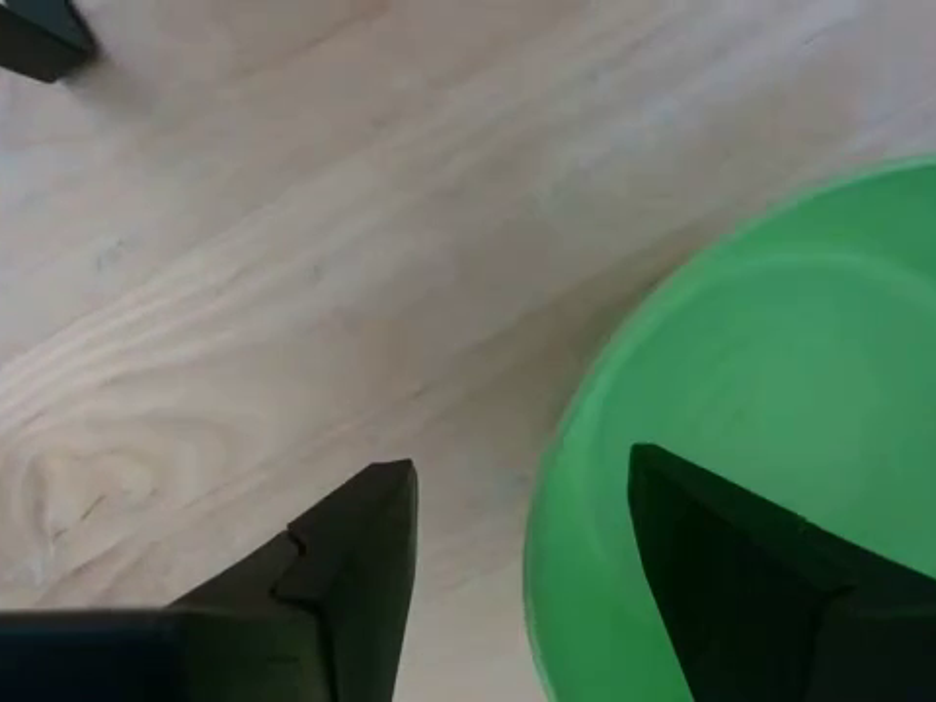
- Would the green bowl at [841, 363] remain out ahead of the end effector after it moves 2 in forward?
= No
- How far across, left or right, is the green bowl at [841, 363] from the jaws? Give it in inches. Number only. Use signs: + is right.
= 2.7
